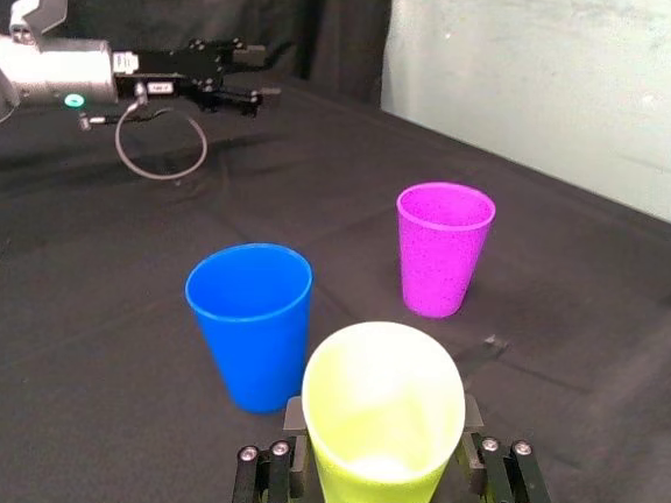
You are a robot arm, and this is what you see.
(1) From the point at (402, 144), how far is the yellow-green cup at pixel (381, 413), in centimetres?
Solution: approximately 47.9 centimetres
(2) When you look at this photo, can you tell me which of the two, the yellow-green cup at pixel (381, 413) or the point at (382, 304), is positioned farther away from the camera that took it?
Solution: the point at (382, 304)
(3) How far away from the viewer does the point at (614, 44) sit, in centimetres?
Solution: approximately 66.0 centimetres
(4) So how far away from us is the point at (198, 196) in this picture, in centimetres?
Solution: approximately 49.0 centimetres
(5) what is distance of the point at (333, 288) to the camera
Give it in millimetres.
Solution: approximately 360 millimetres
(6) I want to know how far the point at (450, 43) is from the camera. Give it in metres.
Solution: approximately 0.902 metres
